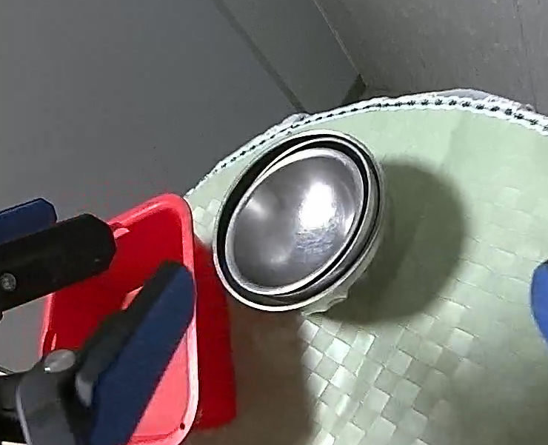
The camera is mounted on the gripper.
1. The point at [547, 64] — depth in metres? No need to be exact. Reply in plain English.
Somewhere near 1.06m.
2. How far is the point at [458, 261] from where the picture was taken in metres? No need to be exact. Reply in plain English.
Depth: 0.31m.
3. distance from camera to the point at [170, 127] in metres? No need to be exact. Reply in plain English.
It's 1.29m away.
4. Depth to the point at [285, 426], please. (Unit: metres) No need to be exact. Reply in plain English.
Close to 0.33m.
